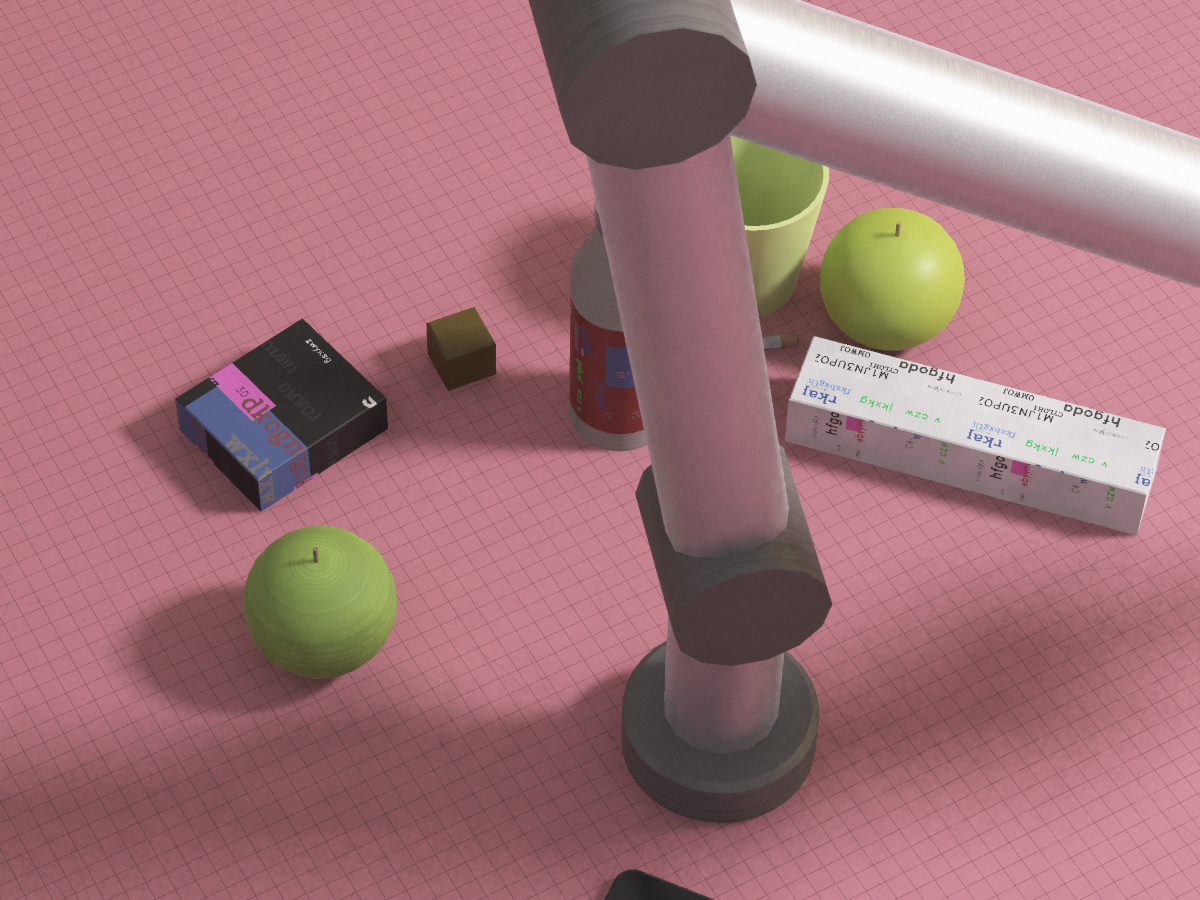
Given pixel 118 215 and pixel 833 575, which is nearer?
pixel 833 575

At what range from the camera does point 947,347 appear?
1.85 meters

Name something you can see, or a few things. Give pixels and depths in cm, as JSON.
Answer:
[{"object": "box", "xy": [974, 435], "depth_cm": 176.8}]

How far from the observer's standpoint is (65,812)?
1.67m

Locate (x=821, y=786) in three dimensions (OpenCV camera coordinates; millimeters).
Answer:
(109, 166, 1680)

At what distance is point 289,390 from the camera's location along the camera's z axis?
179.2 cm

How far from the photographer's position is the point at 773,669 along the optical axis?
1.61 metres

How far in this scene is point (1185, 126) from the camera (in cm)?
195.3

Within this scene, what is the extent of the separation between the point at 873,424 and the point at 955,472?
0.167ft

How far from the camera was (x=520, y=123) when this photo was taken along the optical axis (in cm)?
194.8

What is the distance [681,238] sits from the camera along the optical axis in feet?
4.39

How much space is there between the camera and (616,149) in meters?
1.27

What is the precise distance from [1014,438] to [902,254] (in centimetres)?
11.6

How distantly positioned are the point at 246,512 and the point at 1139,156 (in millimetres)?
613

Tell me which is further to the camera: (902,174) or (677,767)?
(677,767)

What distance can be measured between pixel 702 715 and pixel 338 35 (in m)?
0.55

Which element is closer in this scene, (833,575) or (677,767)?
(677,767)

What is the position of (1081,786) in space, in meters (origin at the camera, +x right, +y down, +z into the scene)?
(0.237, 0.166, 1.682)
